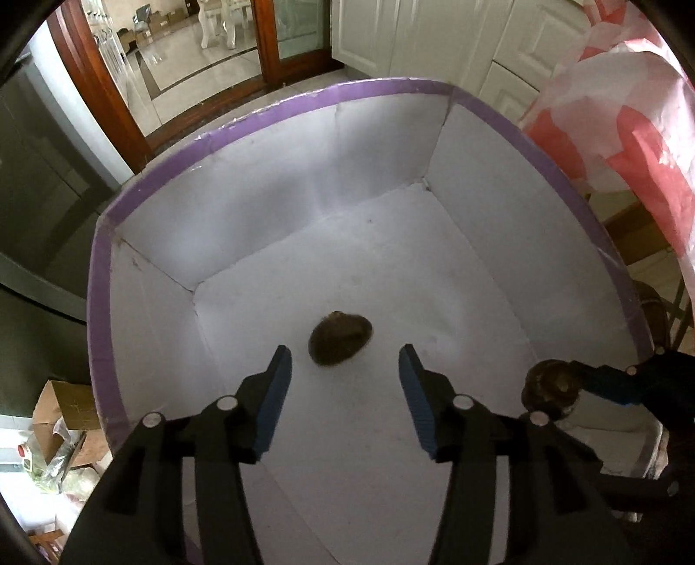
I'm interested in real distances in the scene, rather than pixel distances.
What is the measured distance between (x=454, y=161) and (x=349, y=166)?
0.088 m

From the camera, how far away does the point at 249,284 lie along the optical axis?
210 millimetres

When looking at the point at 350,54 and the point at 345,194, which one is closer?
the point at 345,194

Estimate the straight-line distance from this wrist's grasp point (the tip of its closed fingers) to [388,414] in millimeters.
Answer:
85

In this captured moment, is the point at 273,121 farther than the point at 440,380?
Yes

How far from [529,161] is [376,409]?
205mm

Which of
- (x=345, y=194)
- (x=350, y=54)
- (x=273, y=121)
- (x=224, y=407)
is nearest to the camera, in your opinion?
(x=224, y=407)

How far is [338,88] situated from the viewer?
0.439ft

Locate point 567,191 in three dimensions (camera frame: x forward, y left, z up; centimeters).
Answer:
(11.7, -13.8, 5.9)

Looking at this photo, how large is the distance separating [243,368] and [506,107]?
0.891 meters

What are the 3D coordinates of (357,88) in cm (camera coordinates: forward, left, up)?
(13.8, -0.7, 12.7)

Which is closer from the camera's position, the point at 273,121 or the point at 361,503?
the point at 273,121

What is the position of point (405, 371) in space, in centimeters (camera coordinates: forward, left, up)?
(10.5, -2.4, -3.5)

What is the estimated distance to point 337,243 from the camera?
8.88 inches

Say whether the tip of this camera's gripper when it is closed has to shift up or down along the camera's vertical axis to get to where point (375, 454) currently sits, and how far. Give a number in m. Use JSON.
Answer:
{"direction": "down", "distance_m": 0.091}

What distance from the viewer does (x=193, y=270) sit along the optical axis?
0.190 m

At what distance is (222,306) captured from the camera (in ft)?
0.665

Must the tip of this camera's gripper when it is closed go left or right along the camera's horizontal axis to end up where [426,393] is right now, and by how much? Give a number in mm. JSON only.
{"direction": "right", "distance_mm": 27}

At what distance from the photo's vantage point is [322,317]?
0.202m

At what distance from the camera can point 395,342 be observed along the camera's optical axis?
0.200 m

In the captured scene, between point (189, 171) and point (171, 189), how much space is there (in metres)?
0.015

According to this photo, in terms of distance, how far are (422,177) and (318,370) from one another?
0.204 meters

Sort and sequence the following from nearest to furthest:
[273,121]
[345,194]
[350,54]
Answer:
[273,121]
[345,194]
[350,54]

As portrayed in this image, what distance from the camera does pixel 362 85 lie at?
0.450 ft

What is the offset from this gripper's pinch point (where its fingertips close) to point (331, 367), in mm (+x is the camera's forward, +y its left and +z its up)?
(61, 11, -25)

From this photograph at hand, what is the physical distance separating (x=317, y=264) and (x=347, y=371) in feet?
0.292

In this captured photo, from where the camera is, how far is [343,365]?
19.2 cm
